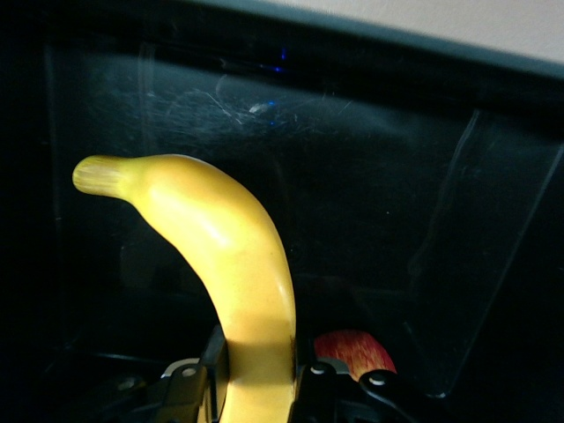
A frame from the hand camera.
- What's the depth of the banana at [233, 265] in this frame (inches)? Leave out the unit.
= 5.1
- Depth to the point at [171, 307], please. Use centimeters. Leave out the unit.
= 23.4
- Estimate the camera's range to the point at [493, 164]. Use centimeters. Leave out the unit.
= 20.0
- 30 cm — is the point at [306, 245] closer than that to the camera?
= yes
